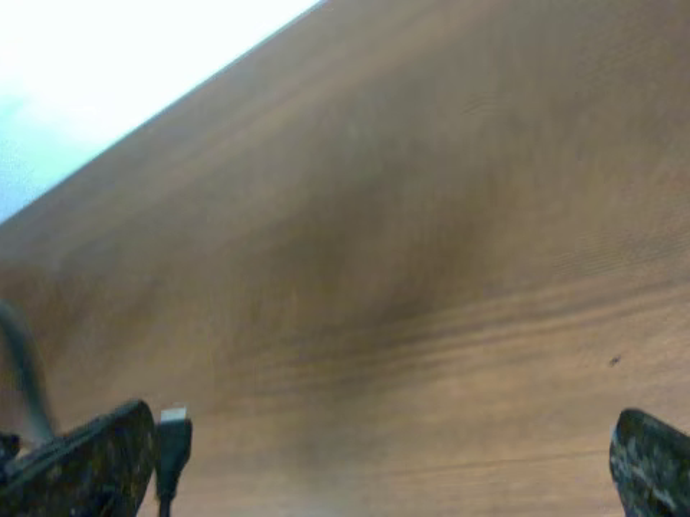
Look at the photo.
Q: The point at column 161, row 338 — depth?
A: 52.1 cm
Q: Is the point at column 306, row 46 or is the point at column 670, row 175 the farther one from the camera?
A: The point at column 306, row 46
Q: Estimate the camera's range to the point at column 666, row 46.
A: 29.0 cm
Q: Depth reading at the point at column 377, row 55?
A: 45.1 cm
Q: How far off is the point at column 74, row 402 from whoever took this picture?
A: 58.6 cm
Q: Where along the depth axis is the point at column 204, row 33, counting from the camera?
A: 56.3 cm
